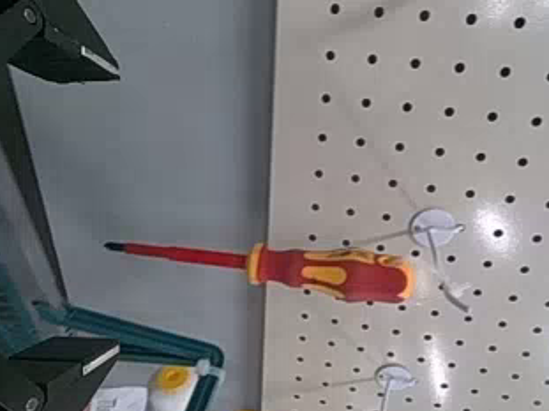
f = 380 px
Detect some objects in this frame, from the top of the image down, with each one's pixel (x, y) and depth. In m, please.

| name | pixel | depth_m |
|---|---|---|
| white plastic hook | [435, 226] | 0.302 |
| yellow plastic object | [253, 260] | 0.233 |
| red yellow screwdriver | [343, 274] | 0.222 |
| yellow plastic object | [170, 380] | 0.310 |

